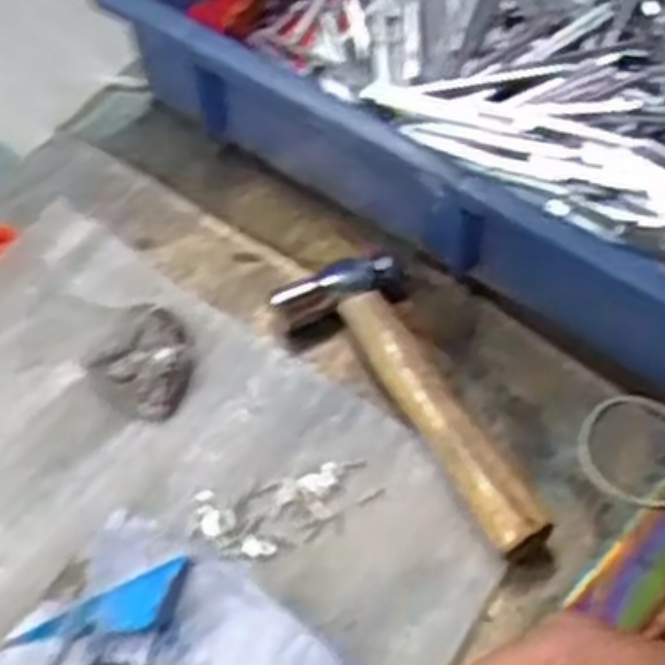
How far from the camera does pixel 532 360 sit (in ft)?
1.749

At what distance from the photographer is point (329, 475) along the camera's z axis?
50.2 centimetres

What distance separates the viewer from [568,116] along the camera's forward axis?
57.0cm

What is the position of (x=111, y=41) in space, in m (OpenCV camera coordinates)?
(-0.111, -0.147, 0.629)

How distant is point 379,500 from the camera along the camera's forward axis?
0.497 metres

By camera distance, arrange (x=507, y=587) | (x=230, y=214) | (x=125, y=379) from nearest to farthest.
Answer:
1. (x=507, y=587)
2. (x=125, y=379)
3. (x=230, y=214)

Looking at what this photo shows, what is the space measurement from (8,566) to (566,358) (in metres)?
0.239

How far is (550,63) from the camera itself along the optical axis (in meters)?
0.594

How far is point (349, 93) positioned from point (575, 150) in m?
0.120

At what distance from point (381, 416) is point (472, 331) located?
60mm

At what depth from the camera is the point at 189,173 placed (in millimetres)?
600

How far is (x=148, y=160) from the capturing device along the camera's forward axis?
0.603 metres

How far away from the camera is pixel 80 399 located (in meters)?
0.521

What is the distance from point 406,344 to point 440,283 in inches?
2.15

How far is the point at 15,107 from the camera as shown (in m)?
0.625

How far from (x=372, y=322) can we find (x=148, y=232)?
0.389 ft

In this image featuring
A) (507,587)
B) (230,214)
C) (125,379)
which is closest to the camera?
(507,587)

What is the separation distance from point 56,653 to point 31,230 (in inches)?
8.49

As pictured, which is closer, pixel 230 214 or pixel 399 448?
pixel 399 448

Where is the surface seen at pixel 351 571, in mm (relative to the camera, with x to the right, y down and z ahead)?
(8, 91, 482)

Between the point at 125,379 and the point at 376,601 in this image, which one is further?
the point at 125,379

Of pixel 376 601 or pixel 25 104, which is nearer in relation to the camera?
pixel 376 601

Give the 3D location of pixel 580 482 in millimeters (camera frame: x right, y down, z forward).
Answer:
(101, 61, 500)
